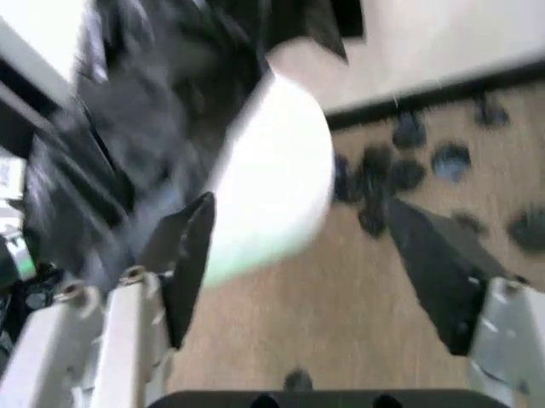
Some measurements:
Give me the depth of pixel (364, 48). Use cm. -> That's 51.7 centimeters.
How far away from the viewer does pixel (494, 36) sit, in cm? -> 45.3 centimeters or so.
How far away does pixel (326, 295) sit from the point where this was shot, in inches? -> I'd say 22.0 inches.
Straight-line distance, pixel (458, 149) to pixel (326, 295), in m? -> Looks like 0.334 meters.
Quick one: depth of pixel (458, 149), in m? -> I'd say 0.532 meters.
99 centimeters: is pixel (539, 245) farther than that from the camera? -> nope
